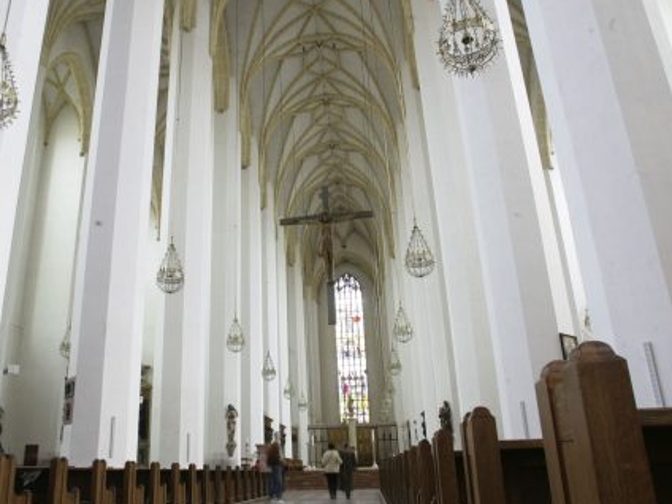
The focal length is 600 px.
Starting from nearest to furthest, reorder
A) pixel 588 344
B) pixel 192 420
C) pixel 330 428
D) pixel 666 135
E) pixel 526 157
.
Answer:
pixel 588 344 < pixel 666 135 < pixel 526 157 < pixel 192 420 < pixel 330 428

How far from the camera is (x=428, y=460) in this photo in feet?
9.82

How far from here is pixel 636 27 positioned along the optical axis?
4333mm

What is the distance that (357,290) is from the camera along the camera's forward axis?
32737 millimetres

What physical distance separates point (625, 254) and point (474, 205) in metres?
3.34

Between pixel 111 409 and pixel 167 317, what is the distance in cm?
415

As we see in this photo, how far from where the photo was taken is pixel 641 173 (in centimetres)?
399

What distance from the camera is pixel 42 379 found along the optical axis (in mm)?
14921

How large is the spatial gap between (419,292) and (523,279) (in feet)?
34.7

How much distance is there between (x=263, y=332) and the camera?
18138 millimetres

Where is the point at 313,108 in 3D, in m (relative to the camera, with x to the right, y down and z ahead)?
(-0.91, -5.17, 21.91)

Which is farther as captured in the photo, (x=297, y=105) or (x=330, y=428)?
(x=330, y=428)

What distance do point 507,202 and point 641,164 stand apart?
2845 millimetres

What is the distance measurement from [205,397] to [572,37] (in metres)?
10.4

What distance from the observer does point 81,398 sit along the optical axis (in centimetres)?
715

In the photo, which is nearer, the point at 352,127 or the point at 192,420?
the point at 192,420

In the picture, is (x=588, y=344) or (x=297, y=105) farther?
(x=297, y=105)

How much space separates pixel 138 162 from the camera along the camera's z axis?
841 centimetres

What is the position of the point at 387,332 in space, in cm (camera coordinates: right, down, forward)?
(221, 363, 2751)

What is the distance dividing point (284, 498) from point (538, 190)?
33.5 ft

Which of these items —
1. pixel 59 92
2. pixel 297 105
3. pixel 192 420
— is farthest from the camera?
pixel 297 105

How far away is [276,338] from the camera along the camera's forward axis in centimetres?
2027

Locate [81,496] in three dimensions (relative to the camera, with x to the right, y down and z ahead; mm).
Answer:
(-2633, 2528, 5940)
